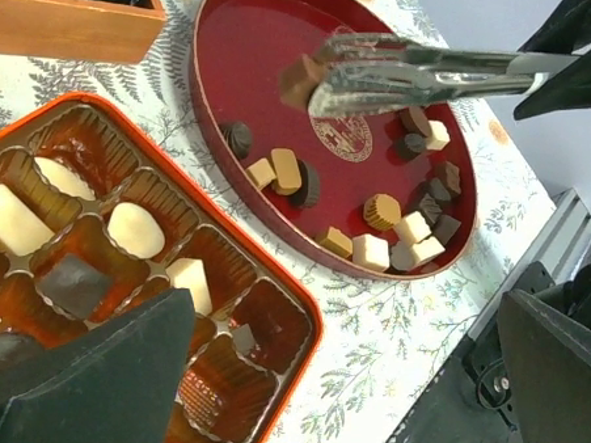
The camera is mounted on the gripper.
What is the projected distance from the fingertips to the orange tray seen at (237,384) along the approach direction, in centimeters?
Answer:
4.5 cm
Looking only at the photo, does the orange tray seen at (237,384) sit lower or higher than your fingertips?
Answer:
lower
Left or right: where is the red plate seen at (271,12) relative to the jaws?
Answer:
left
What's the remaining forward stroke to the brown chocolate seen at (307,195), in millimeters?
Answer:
195 mm
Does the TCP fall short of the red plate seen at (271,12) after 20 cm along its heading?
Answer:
yep
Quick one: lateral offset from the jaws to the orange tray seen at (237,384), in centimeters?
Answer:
left by 5.9 cm
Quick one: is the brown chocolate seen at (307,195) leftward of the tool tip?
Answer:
yep
